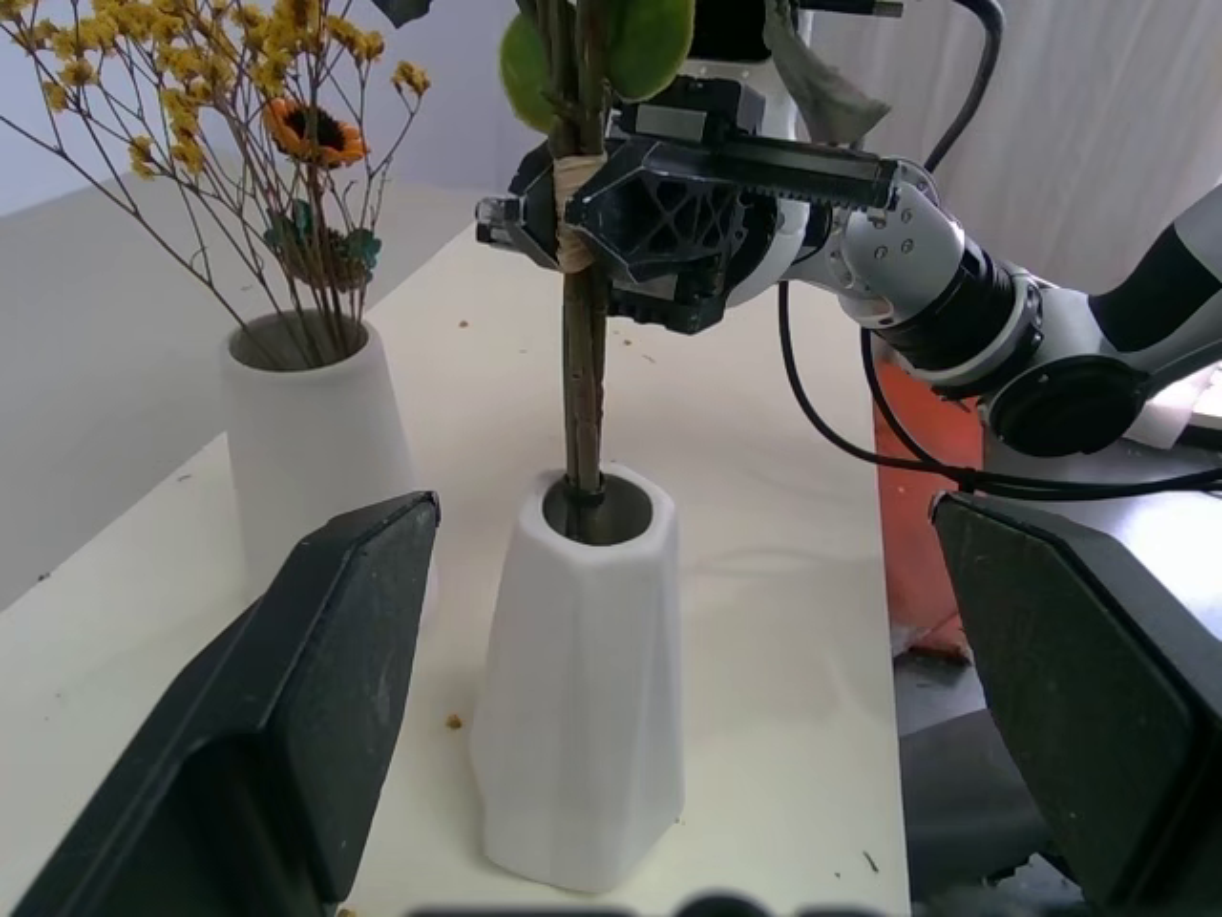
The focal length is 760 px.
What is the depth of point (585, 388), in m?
0.181
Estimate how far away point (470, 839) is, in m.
0.262
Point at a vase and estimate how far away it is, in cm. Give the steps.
Position in the image: (579, 725)
Edges: (486, 681), (678, 676)
Apparent span = √((678 − 486)² + (681 − 676)²) = 192 px
Actual span ≈ 5.7 cm
Distance = focal length × actual span / apparent span = 760 × 5.7 / 192 = 22.6 cm
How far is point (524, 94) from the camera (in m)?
0.141
